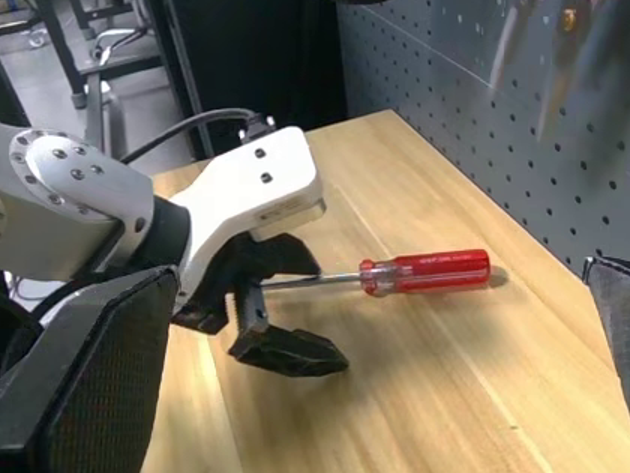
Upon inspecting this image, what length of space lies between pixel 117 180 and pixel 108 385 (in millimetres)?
227

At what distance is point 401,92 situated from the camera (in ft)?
1.90

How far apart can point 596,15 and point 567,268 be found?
0.17 meters

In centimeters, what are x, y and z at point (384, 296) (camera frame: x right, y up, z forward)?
(4.7, -4.1, 39.4)

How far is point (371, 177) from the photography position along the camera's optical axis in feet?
1.69

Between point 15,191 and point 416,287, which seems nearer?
point 15,191

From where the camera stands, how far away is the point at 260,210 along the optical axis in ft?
0.95

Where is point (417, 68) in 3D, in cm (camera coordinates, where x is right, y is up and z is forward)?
(9.2, 14.9, 52.1)

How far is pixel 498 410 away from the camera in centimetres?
31.2

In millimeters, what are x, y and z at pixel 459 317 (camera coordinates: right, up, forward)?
(92, -52, 369)

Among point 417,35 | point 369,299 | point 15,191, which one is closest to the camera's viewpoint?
point 15,191

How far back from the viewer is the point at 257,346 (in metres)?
0.31

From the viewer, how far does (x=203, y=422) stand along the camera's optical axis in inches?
13.17

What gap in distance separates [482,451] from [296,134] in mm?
189

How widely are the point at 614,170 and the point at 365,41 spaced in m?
0.37

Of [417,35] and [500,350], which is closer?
[500,350]

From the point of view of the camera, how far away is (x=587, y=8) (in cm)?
29.5

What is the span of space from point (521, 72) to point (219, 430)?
0.28 metres

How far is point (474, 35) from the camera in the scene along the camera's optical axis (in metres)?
0.41

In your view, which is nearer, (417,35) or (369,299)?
(369,299)

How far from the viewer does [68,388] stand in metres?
0.07

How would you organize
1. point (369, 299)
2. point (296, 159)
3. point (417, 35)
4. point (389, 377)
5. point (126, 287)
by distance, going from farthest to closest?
point (417, 35)
point (369, 299)
point (389, 377)
point (296, 159)
point (126, 287)
